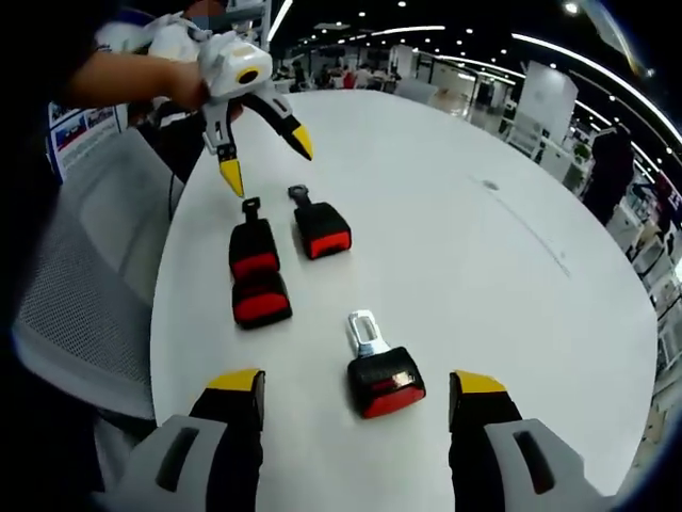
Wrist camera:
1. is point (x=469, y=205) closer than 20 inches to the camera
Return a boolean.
true
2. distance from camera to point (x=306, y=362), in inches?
7.0
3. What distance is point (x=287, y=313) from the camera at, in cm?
18.9
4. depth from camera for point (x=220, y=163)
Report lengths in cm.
21.6
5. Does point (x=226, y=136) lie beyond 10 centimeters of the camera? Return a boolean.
true
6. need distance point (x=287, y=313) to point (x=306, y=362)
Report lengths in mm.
46
